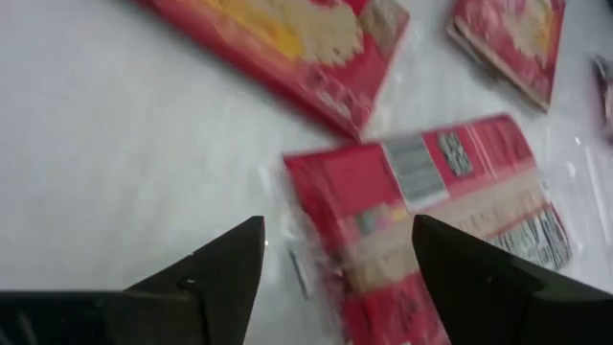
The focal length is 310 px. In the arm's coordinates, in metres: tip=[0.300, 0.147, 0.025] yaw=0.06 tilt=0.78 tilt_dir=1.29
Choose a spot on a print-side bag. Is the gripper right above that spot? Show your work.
Print-side bag: pixel (413, 200)
Going straight down, the gripper lands at: (314, 237)
Error right in the picture ≈ 0.047 m
Error up in the picture ≈ 0.019 m
Picture right, in the arm's axes = (cos(yaw), sin(yaw)) = (cos(0.06), sin(0.06)) = (0.998, 0.060)
Picture up, in the arm's axes = (-sin(yaw), cos(yaw)) = (-0.060, 0.998)
Move = error right × picture right + error up × picture up = 0.047 × (0.998, 0.060) + 0.019 × (-0.060, 0.998) = (0.046, 0.022) m
Goal = tip + move = (0.300, 0.147) + (0.046, 0.022) = (0.346, 0.169) m
Distance to move = √(0.046² + 0.022²) = 0.051 m
Lined up (within 0.02 m)? 0.051 ≥ 0.02, so no
